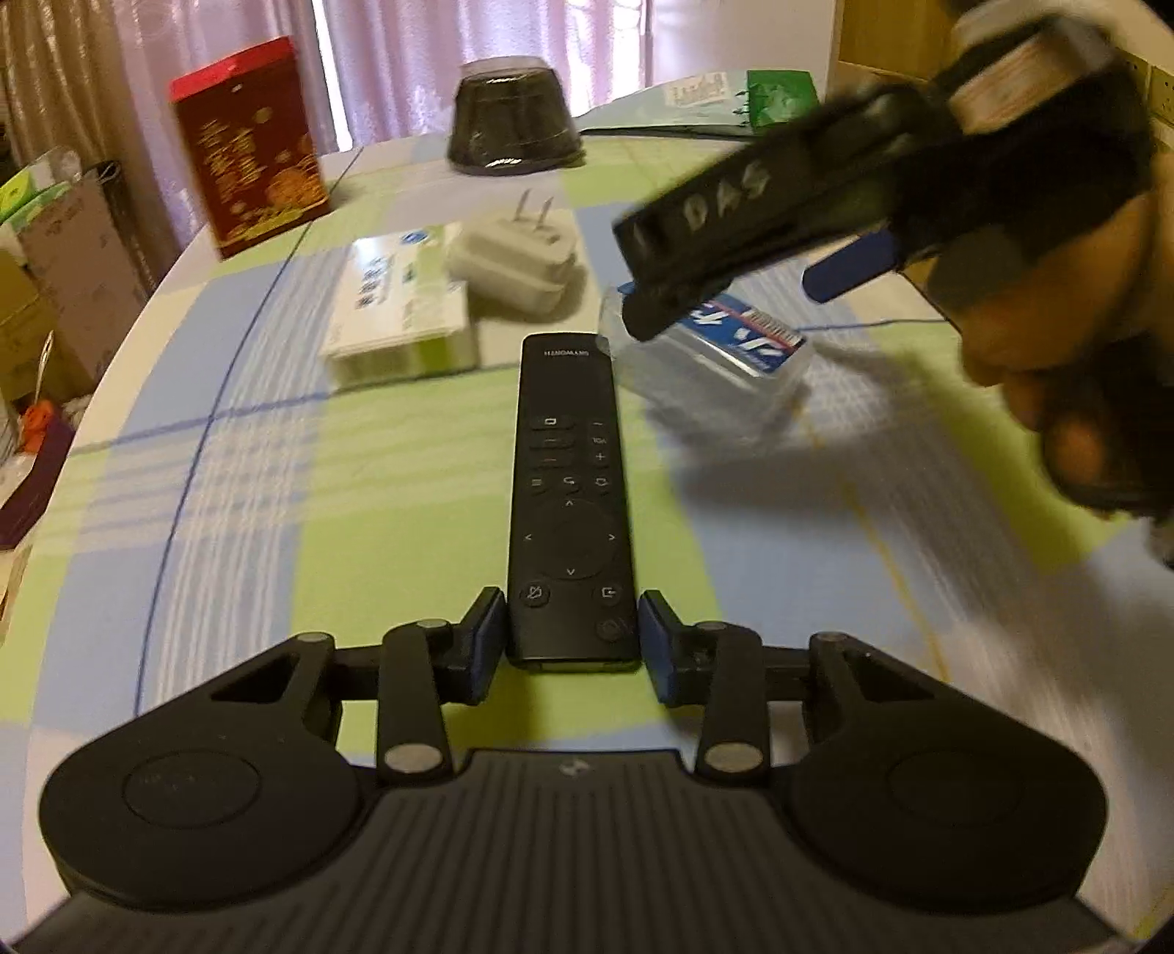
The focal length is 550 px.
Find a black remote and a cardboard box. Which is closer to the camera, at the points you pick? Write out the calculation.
Black remote: pixel (572, 591), depth ~ 15.5 cm
Cardboard box: pixel (238, 111), depth ~ 28.7 cm
Compare the depths: 15.5 < 28.7
Closer to the camera: black remote
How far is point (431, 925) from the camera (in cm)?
3.5
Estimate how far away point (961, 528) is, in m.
0.183
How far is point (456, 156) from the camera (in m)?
0.424
